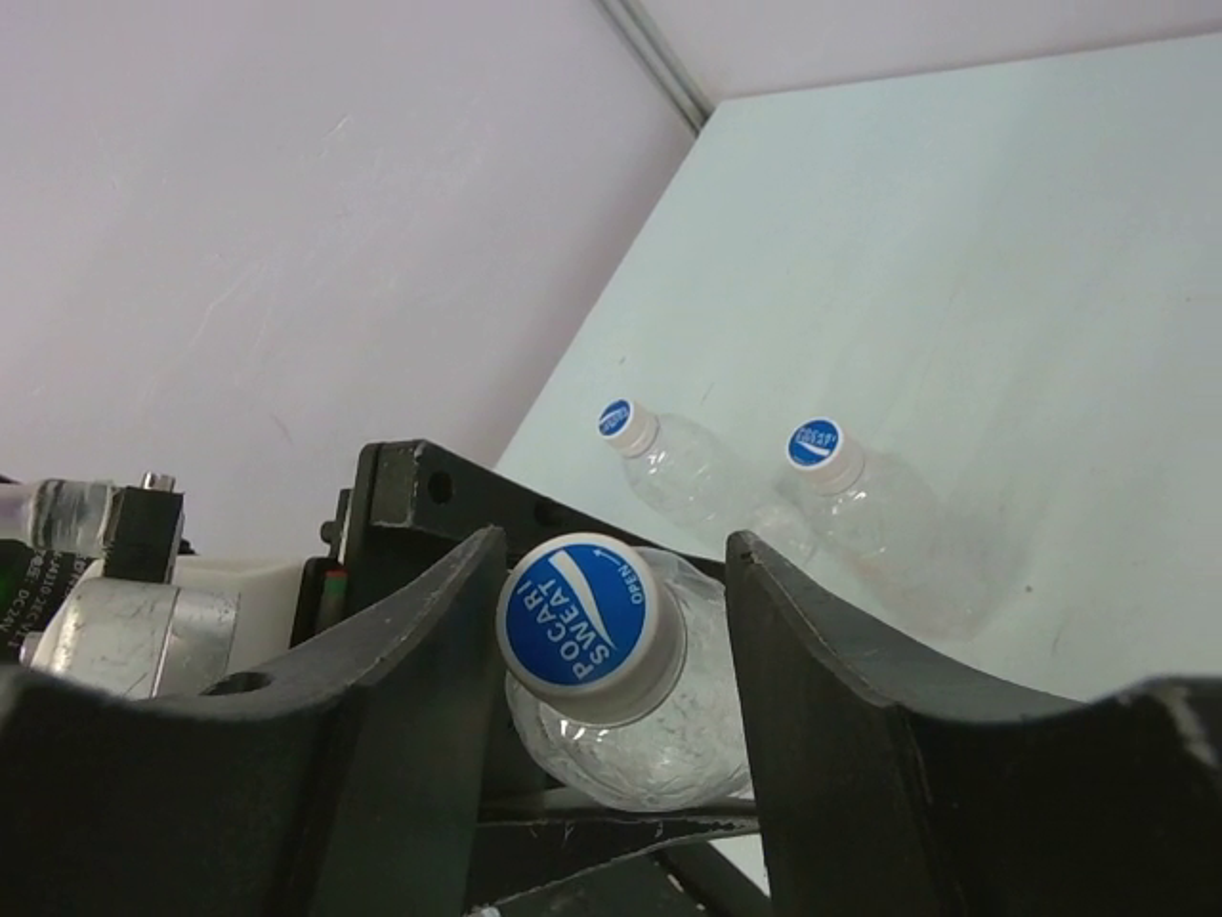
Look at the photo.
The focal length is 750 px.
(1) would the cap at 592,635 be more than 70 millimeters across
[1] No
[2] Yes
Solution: 1
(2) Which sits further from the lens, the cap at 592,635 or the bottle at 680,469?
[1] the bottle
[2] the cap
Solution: 1
